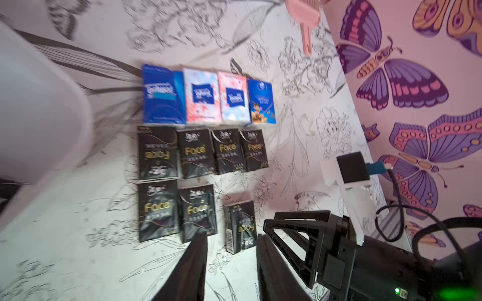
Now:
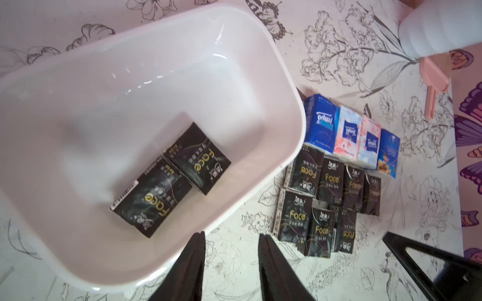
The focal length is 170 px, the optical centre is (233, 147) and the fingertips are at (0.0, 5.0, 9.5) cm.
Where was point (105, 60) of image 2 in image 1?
out of view
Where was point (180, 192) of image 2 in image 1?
out of view
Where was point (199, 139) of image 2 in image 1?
out of view
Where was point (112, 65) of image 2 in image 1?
out of view
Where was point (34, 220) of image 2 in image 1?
out of view
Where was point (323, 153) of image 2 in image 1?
[174, 127]
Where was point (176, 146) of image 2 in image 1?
out of view
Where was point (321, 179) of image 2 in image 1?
[183, 155]
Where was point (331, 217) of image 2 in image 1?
[207, 191]
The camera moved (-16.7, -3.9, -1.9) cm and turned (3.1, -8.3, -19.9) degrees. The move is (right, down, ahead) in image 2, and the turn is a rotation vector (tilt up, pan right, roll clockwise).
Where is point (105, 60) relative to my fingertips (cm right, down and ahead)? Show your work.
Same point in image 1: out of view, so can't triangulate
Depth ≈ 13.4 cm
Right of the camera ≈ -10.1 cm
Down from the camera ≈ -6.5 cm
Offset = (right, down, depth) - fingertips = (-10.1, -6.5, 13.4) - (0.0, 5.0, 9.5) = (-10.1, -11.5, 3.9) cm
Would closing now pinch that exact spot? no
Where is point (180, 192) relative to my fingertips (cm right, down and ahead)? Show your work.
Same point in image 1: out of view, so can't triangulate
Depth ≈ 17.5 cm
Right of the camera ≈ -5.4 cm
Down from the camera ≈ 4.3 cm
Offset = (right, down, depth) - fingertips = (-5.4, 4.3, 17.5) - (0.0, 5.0, 9.5) = (-5.4, -0.7, 8.0) cm
Would closing now pinch that exact spot? no
